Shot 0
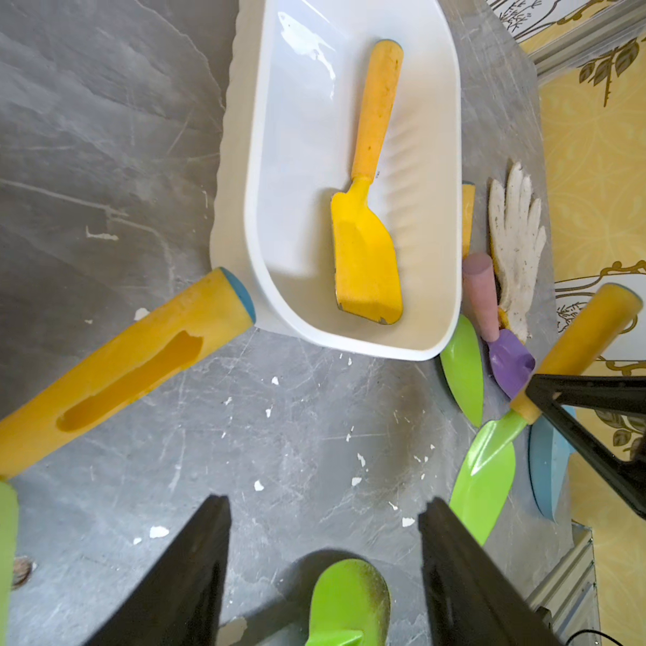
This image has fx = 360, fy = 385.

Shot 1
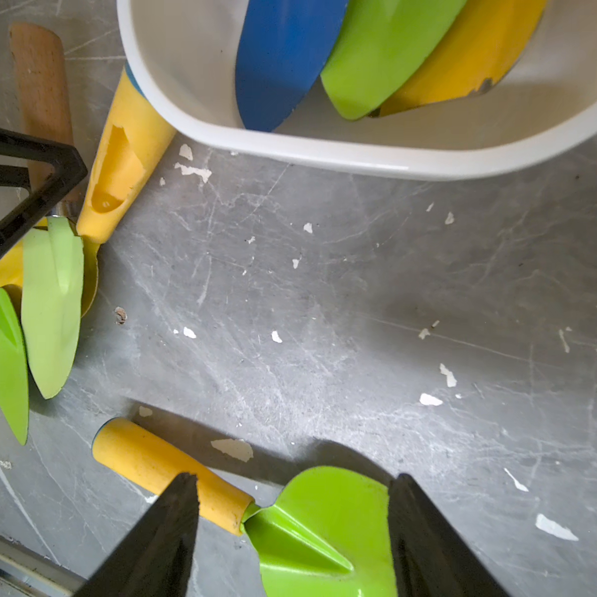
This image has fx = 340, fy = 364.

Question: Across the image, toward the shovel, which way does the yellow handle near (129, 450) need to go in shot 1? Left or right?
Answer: right

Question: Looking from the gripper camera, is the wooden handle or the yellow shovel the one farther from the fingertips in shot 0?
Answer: wooden handle

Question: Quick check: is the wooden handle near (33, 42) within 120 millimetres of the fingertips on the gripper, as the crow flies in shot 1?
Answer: No

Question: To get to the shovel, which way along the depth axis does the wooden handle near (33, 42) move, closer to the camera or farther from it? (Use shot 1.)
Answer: closer

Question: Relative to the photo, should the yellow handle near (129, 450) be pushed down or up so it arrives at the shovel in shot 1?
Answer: up

